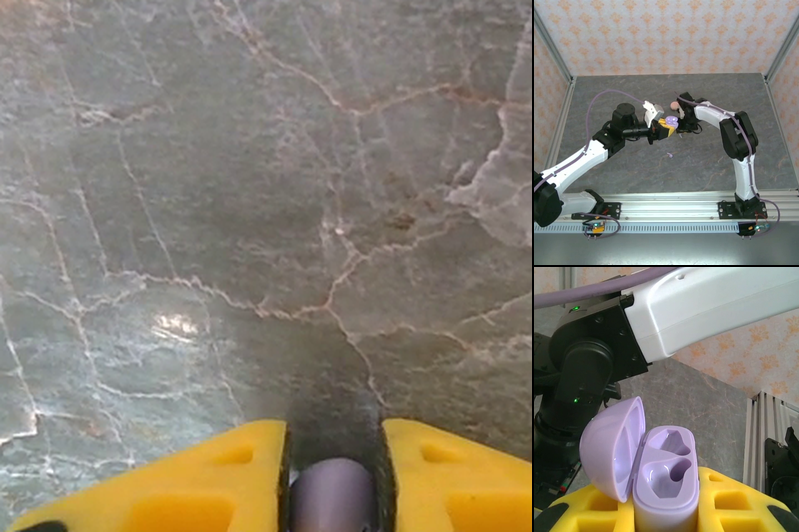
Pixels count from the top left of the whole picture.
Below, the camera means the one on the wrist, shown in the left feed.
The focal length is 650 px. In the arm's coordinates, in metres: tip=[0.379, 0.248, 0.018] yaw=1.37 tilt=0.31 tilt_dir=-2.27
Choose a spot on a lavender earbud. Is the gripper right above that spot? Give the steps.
Lavender earbud: pixel (333, 524)
Spot straight below the gripper: (341, 450)
Offset right in the image ≈ 0.002 m
Offset up in the image ≈ -0.002 m
Image right, in the arm's axes = (cos(yaw), sin(yaw)) = (cos(1.37), sin(1.37)) = (0.199, 0.980)
Image up, in the arm's axes = (-sin(yaw), cos(yaw)) = (-0.980, 0.199)
Move = offset right * image right + offset up * image up = 0.002 * (0.199, 0.980) + (-0.002) * (-0.980, 0.199) = (0.002, 0.002) m
Goal = tip + move = (0.379, 0.248) + (0.002, 0.002) = (0.381, 0.250) m
Distance to move = sqrt(0.002^2 + 0.002^2) = 0.003 m
Lined up (within 0.02 m)? 0.003 < 0.02, so yes
